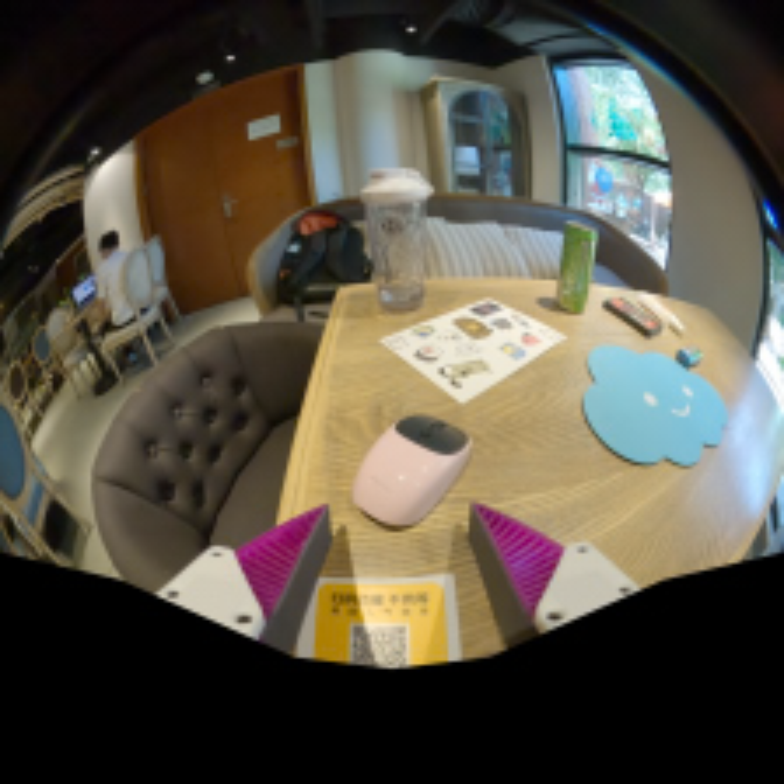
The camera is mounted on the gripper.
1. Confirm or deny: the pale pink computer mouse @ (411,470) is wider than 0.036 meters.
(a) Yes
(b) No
a
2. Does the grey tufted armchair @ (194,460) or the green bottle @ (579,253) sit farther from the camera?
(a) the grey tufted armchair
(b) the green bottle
a
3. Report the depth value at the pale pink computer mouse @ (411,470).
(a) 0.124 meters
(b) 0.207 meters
b
